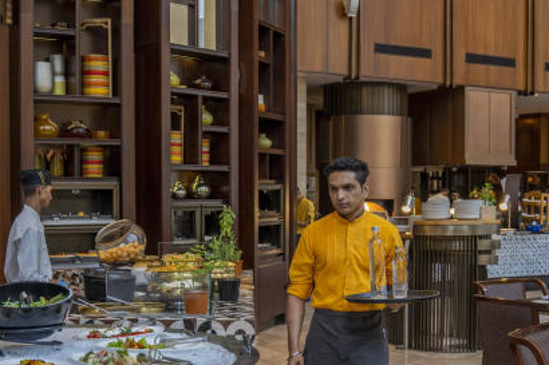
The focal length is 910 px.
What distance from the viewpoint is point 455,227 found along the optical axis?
8.47m

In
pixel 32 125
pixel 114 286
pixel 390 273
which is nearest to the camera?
pixel 390 273

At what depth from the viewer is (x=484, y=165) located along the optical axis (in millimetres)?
12766

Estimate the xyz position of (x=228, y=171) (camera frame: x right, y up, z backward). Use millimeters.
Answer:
(-440, 95, -8806)

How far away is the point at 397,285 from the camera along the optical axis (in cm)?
306

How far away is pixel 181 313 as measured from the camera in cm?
368

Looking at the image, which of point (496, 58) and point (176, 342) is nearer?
point (176, 342)

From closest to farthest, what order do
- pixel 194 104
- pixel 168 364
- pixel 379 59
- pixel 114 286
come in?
pixel 168 364, pixel 114 286, pixel 194 104, pixel 379 59

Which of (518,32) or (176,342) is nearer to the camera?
(176,342)

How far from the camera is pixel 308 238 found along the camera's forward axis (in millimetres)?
3639

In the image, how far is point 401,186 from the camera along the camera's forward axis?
11.8 meters

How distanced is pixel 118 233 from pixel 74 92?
3.42m

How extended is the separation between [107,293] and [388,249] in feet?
4.07

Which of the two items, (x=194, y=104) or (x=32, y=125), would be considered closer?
(x=32, y=125)

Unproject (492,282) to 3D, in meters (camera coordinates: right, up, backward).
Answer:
(1.56, -0.72, -6.51)

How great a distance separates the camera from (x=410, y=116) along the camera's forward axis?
13.1 metres

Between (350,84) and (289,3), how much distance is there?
1792 millimetres

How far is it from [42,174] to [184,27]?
367 centimetres

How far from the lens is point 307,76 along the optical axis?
11464 millimetres

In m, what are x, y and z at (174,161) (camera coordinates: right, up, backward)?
(-0.91, 0.19, -8.41)

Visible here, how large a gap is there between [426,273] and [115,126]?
10.4 feet

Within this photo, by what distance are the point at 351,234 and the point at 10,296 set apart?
133 centimetres

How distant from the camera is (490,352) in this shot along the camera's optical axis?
5787 mm
